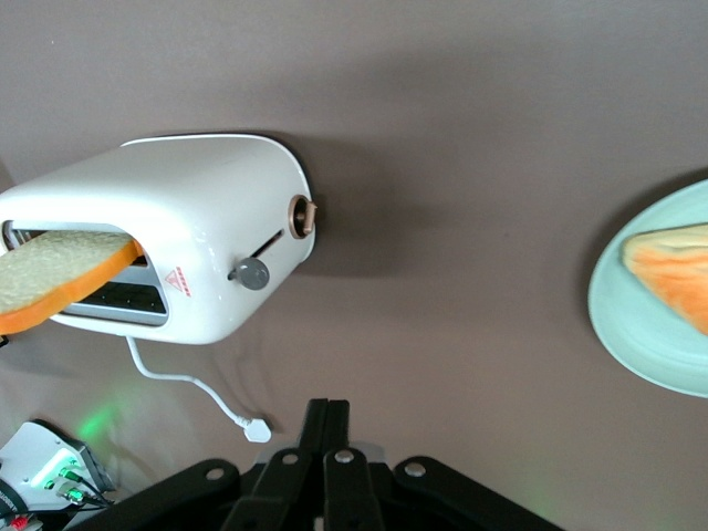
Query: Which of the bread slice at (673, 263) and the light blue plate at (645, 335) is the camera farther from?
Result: the light blue plate
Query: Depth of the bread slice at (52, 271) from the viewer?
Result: 28.3 cm
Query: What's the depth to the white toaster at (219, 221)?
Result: 28.6 cm
